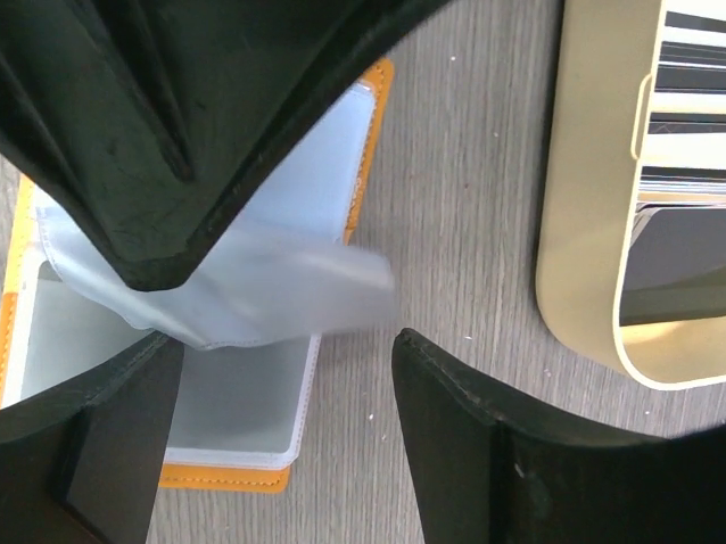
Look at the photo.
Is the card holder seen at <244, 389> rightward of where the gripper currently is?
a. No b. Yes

a. No

